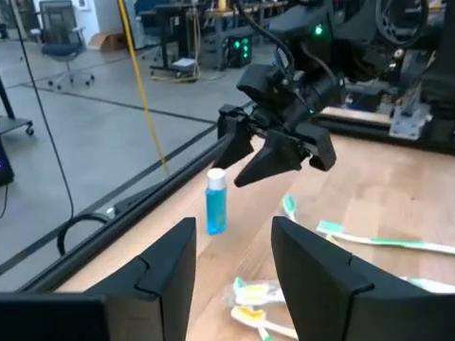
> Question for the scene: gripper goes 30 centimeters ahead in its facing direction — is the toothbrush at (328, 227) still beyond it?
no
> Along the approach direction, how far is the small blue bottle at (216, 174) past the fingertips in cm? Leave out the unit.
26.8
> Determine if the toothbrush at (328, 227) is positioned left of the end effector.
no
> wrist cam: the toothbrush at (328, 227) above or below the jaws' center line, how far
In cm, please. Leave out the unit. Positive means down.
14.8
